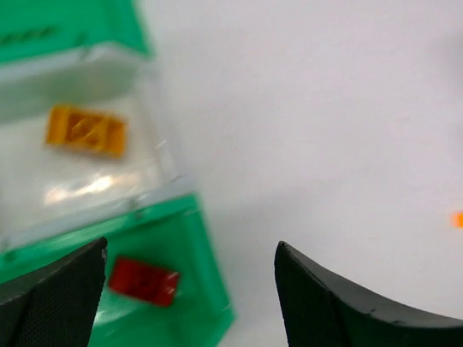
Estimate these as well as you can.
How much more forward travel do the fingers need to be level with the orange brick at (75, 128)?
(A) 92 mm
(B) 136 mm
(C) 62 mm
B
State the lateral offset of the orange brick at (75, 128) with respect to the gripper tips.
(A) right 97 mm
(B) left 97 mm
B
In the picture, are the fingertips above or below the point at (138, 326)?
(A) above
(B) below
A
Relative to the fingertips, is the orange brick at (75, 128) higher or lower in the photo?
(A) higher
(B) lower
A
